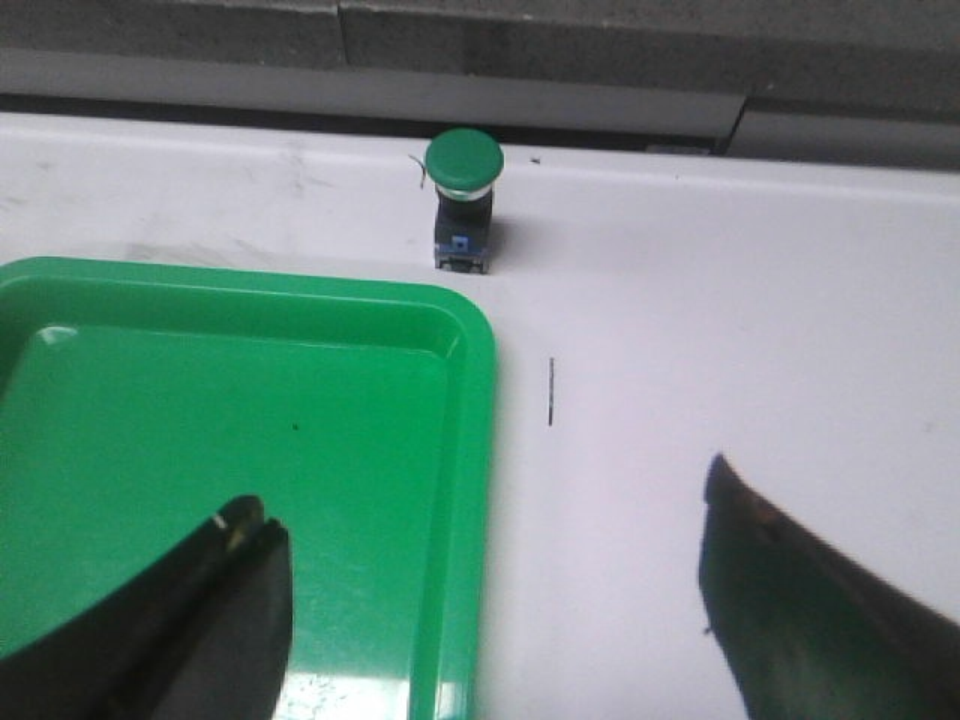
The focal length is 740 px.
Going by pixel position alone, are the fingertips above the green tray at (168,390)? no
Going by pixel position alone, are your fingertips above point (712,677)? yes
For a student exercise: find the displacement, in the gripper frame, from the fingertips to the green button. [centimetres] left: 1.0 centimeters / up: 3.0 centimeters / forward: 26.3 centimeters
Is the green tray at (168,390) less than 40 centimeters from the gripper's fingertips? yes
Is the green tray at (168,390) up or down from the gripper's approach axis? down
